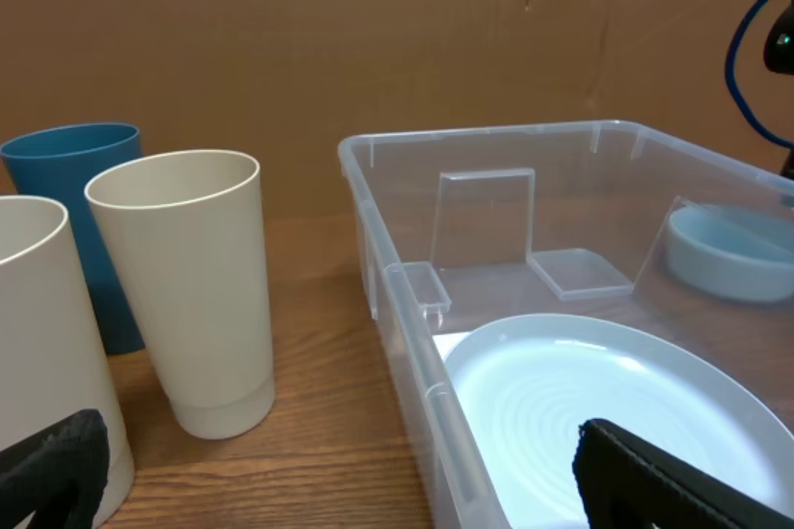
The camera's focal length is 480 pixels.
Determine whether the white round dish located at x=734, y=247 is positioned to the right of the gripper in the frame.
yes
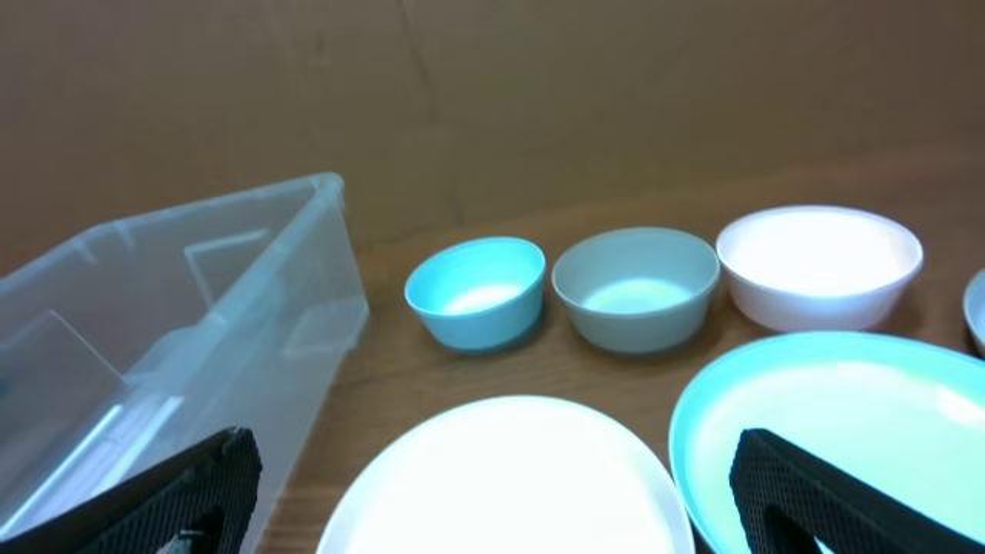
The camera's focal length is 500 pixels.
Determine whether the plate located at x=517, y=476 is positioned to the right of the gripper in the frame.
yes
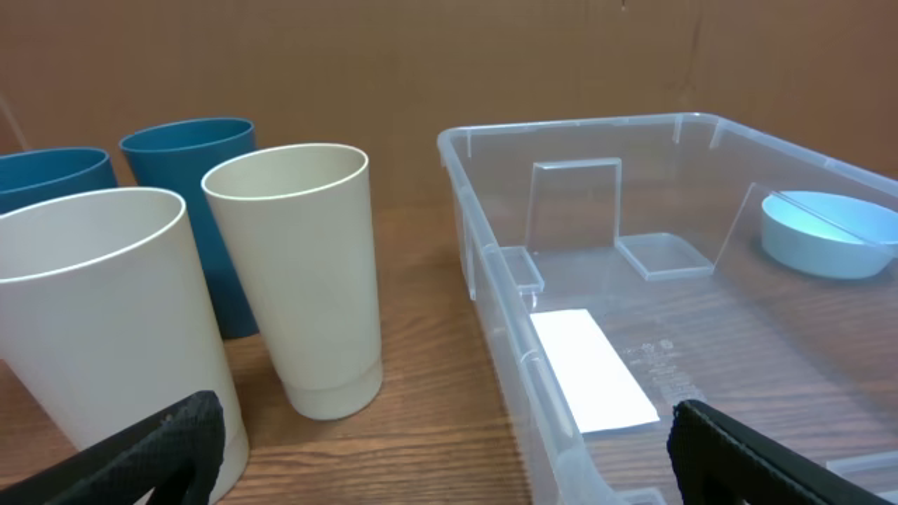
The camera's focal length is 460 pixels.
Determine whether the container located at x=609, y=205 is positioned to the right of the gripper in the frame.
yes
